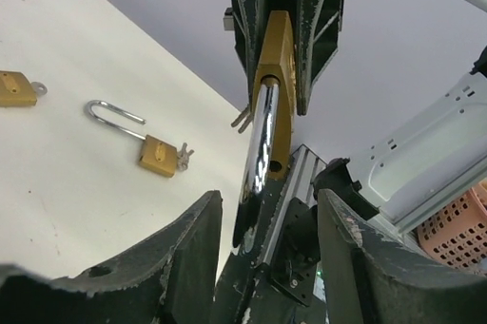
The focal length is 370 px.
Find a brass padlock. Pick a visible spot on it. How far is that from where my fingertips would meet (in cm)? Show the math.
Where the fingertips would meet: pixel (268, 196), depth ≈ 14.9 cm
Brass padlock: pixel (161, 158), depth ≈ 48.3 cm
Forward = object depth − fingertip depth = 48.3 − 14.9 = 33.4 cm
Right of the fingertips ≈ -14.5 cm
Down from the fingertips ≈ -0.7 cm
Distance = √(forward² + right² + down²) = √(33.4² + (-14.5)² + (-0.7)²) = 36.4 cm
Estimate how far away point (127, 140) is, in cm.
48.8
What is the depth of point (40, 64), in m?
0.48
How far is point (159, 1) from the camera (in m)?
0.76
